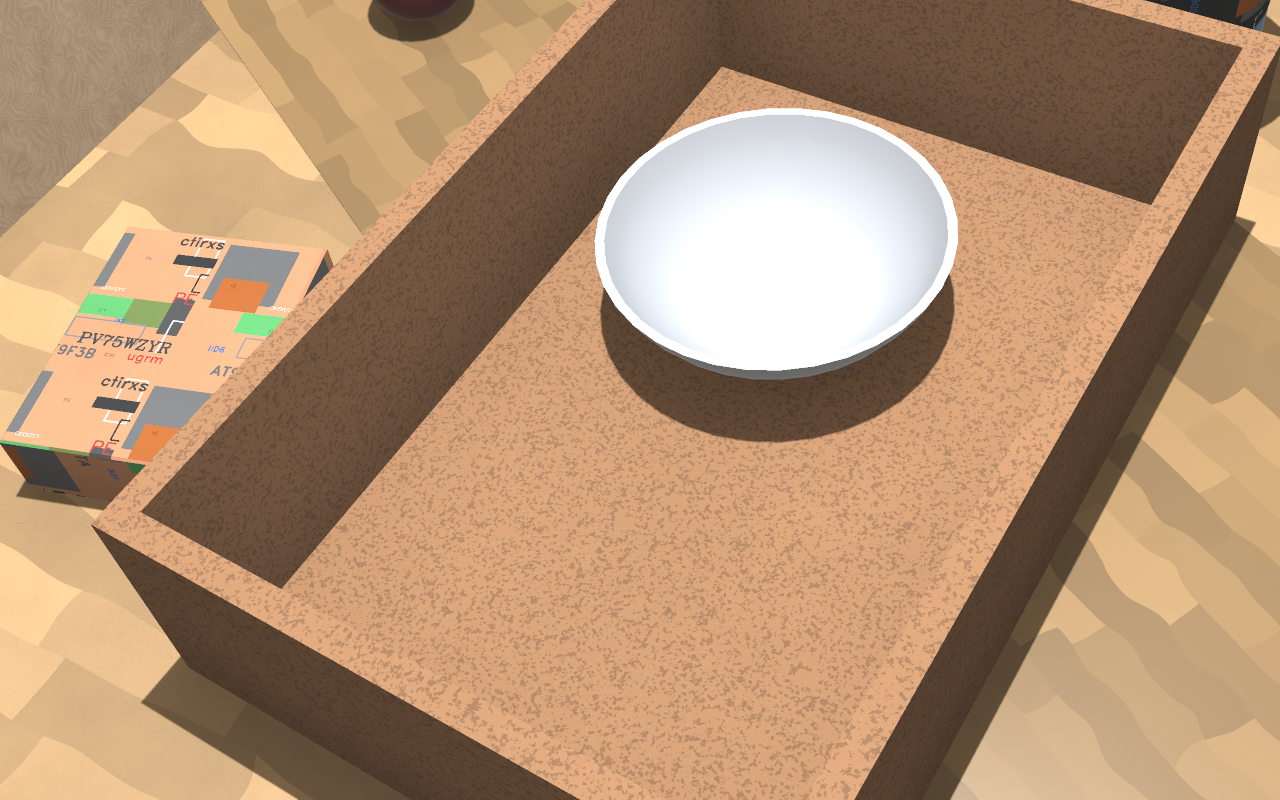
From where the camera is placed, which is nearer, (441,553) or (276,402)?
(276,402)

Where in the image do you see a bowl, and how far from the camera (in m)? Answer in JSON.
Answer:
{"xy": [776, 242], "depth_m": 0.524}

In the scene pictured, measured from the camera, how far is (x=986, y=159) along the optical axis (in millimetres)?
543

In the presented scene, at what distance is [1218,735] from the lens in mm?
408

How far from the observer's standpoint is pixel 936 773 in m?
0.410

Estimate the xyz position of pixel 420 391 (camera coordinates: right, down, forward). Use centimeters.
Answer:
(-6.8, -0.3, 49.0)

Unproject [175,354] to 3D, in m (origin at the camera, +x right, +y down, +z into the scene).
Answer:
(-0.147, -0.014, 0.496)

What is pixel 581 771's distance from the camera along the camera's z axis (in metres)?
0.340

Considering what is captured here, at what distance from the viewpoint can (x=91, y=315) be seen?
1.674 ft

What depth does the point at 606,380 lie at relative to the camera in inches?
19.68

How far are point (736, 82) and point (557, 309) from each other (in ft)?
0.406

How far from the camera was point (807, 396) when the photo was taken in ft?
1.599

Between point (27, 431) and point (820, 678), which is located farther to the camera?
point (27, 431)

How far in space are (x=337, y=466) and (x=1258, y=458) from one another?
271 millimetres

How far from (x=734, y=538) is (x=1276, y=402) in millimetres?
169

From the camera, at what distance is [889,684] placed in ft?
1.132

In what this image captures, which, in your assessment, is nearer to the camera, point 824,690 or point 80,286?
point 824,690

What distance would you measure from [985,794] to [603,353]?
18.5 centimetres
